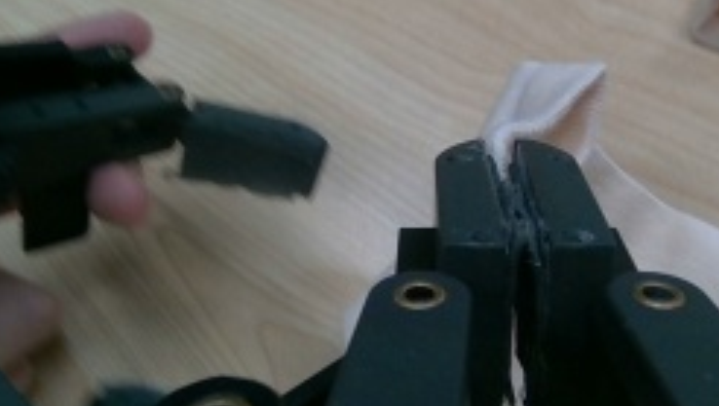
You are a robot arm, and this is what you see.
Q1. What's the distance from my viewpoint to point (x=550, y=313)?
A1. about 75 millimeters

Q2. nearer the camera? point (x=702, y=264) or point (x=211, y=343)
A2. point (x=702, y=264)

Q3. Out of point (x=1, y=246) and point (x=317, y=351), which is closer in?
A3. point (x=317, y=351)

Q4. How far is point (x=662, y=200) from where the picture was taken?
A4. about 199 millimeters

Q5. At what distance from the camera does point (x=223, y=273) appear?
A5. about 225 millimeters

